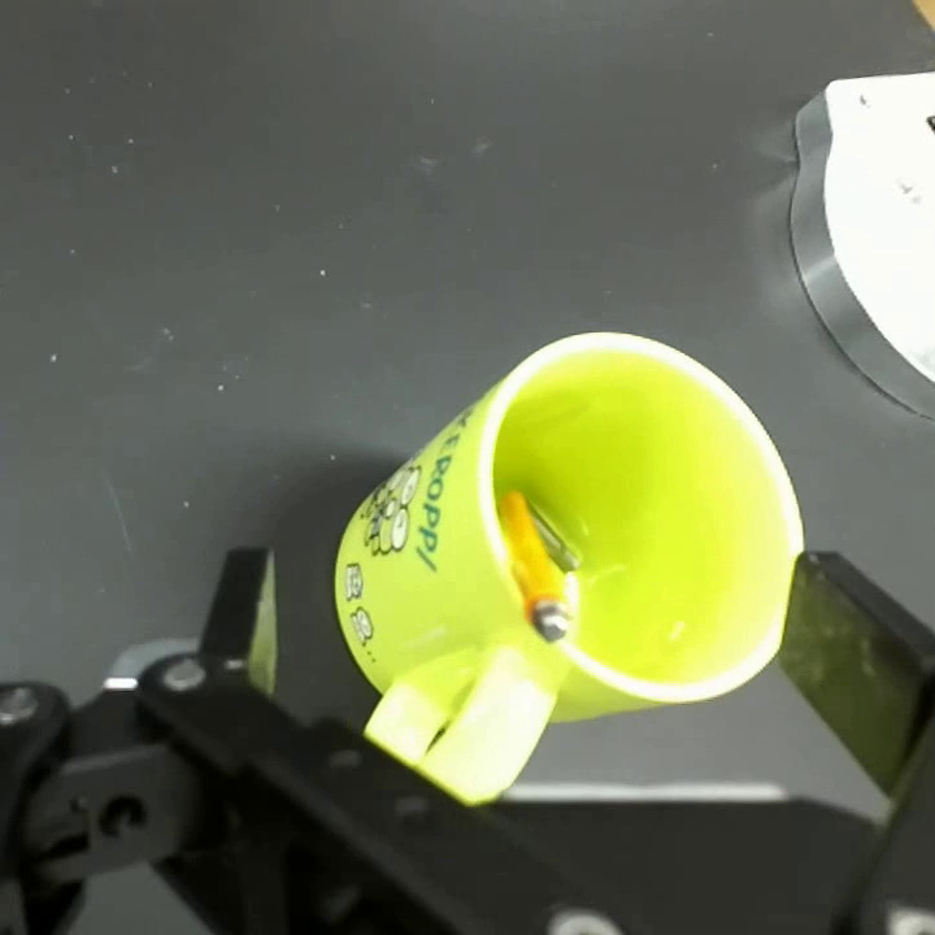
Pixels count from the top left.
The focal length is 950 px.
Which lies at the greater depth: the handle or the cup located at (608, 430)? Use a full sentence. Of the two, the handle and the cup located at (608, 430), the farther is the cup.
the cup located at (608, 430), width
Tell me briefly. The width of the cup located at (608, 430) is 7.3cm.
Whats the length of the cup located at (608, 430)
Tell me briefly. The length of the cup located at (608, 430) is about 12.1cm.
